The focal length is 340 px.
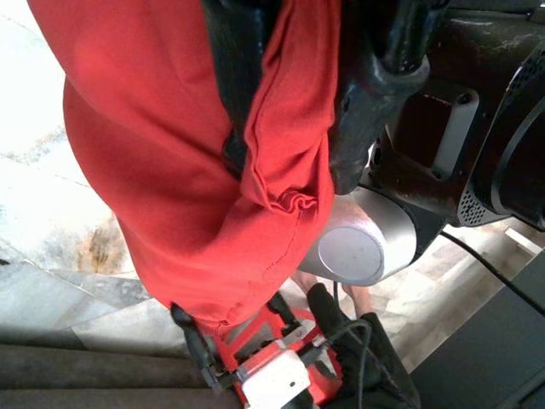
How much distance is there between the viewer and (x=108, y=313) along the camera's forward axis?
105.8cm

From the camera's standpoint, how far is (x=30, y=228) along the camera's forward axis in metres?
0.840

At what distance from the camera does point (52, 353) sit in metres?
0.928

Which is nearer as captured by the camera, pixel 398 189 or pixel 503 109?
pixel 503 109

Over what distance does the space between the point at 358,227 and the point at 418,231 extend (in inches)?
2.18

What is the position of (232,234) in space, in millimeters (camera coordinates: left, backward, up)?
(9, -77, -7)

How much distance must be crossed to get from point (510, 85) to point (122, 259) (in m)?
1.012

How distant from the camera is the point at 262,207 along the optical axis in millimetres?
71

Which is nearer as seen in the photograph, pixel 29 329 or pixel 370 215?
pixel 370 215

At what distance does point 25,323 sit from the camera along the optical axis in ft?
3.148

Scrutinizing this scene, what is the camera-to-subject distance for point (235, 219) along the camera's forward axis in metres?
0.076

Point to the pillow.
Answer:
(161, 170)

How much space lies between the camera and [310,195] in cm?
7.9

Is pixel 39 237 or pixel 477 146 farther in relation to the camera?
pixel 39 237

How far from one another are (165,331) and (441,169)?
3.946 feet

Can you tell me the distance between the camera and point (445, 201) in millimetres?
212

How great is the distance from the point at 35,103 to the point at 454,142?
0.828m

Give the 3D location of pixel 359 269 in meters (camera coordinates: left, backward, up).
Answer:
(-0.073, -0.285, -0.055)
